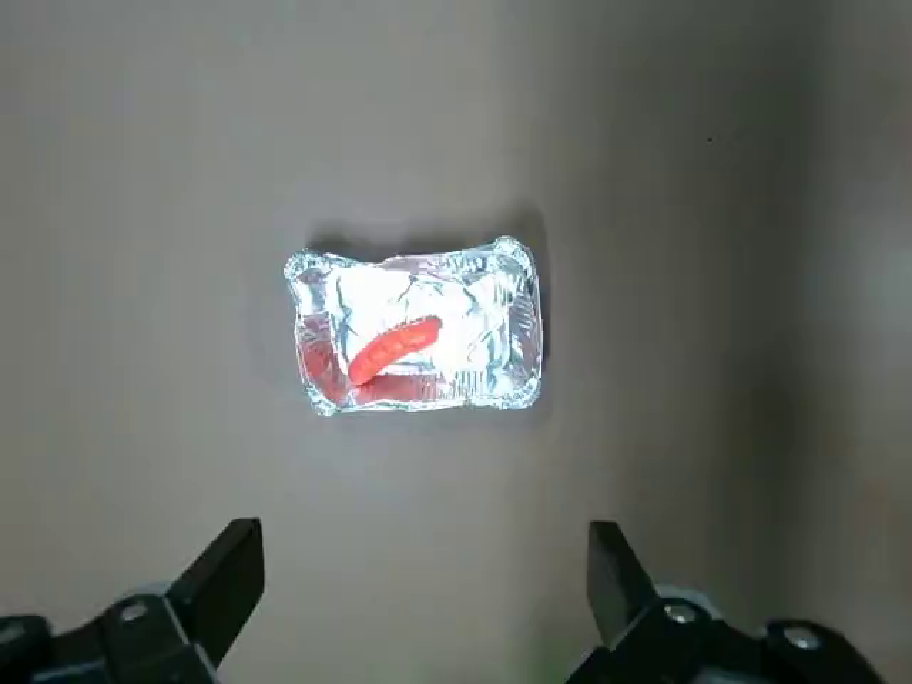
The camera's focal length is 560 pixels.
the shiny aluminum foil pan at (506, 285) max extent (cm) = 23
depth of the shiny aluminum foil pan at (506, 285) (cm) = 51
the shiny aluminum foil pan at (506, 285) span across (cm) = 15
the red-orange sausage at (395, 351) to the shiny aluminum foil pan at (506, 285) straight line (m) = 0.12
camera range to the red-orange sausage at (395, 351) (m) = 0.53
